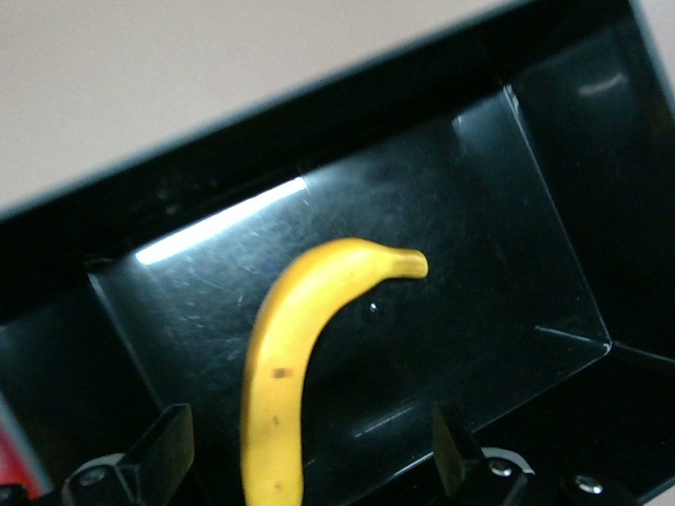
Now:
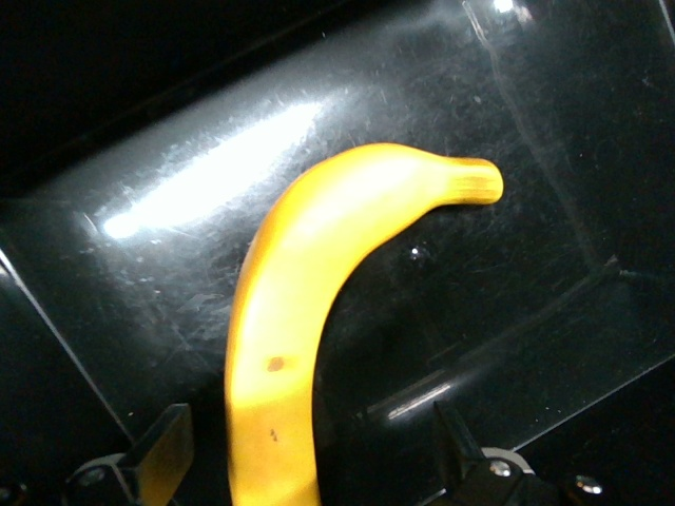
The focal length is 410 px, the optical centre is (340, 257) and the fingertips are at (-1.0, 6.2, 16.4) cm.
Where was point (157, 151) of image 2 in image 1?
[208, 234]
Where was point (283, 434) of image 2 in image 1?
[282, 422]
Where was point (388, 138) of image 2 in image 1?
[358, 232]
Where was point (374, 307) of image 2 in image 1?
[345, 343]
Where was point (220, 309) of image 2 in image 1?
[241, 339]
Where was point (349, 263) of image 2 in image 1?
[329, 312]
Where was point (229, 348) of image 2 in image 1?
[250, 363]
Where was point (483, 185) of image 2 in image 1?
[414, 266]
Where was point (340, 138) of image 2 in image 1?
[327, 231]
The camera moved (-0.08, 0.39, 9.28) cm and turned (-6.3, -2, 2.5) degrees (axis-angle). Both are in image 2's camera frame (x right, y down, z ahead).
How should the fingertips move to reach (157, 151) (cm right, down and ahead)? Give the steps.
Match in image 1: (208, 234)
Lens distortion: small
Without the rotation = (208, 234) rotated by (6.3, 2, -2.5) degrees = (220, 194)
Disparity in x = 220 - 157 = 63 px
Pixels from centre = 220 - 340 = -120 px
Depth = (focal length * move right - pixels from centre * move ahead) / disparity = (410 * (-0.08) - (-120) * 9.28) / 63 = (-32.8 - (-1113.6)) / 63 = 1080.8 / 63 = 17.2 cm
Right of the camera = (x - centre x) * depth / focal length = (157 - 340) * 17.2 / 410 = -7.7 cm
Down from the camera = (y - centre y) * depth / focal length = (151 - 257) * 17.2 / 410 = -4.4 cm
From the fingertips = (right, down, depth) - fingertips = (-7.7, -4.4, 17.2) - (-1.0, 6.2, 16.4) = (-6.7, -10.6, 0.8) cm
Is that point where the fingertips would close? no
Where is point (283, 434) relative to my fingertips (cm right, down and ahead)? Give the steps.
Match in image 1: (282, 422)
Lens distortion: small
Without the rotation = (282, 422) rotated by (6.3, 2, -2.5) degrees = (304, 373)
Disparity in y = 373 - 434 = -61 px
Pixels from centre = 373 - 257 = 116 px
Depth = (focal length * move down - pixels from centre * move ahead) / disparity = (410 * 0.39 - 116 * 9.28) / (-61) = (159.9 - 1076.48) / (-61) = -916.58 / (-61) = 15.0 cm
Right of the camera = (x - centre x) * depth / focal length = (283 - 340) * 15.0 / 410 = -2.1 cm
Down from the camera = (y - centre y) * depth / focal length = (434 - 257) * 15.0 / 410 = 6.5 cm
From the fingertips = (right, down, depth) - fingertips = (-2.1, 6.5, 15.0) - (-1.0, 6.2, 16.4) = (-1.1, 0.3, -1.4) cm
Is that point where the fingertips would close? yes
